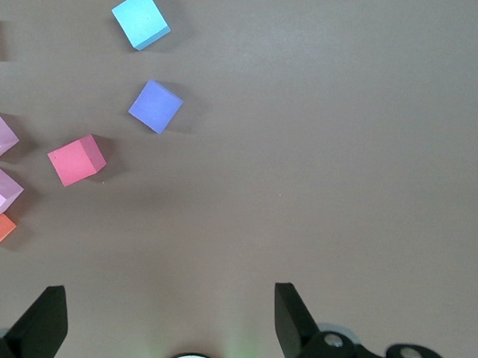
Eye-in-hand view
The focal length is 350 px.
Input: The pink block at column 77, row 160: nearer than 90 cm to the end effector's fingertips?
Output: Yep
